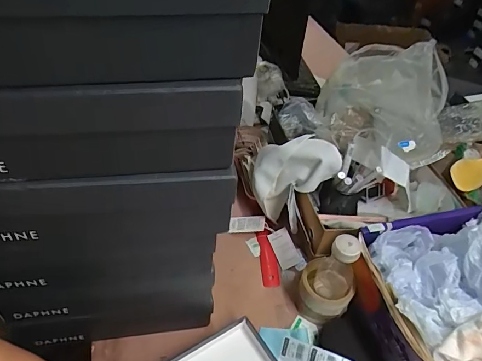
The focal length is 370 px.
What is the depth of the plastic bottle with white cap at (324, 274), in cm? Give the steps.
Edge pixels: (337, 236), (322, 324)
Actual size ≈ 14.7 cm
Apparent size = √((337 - 322)² + (324 - 236)²) = 89 px
Distance = focal length · actual size / apparent size = 370 · 14.7 / 89 = 61.1 cm
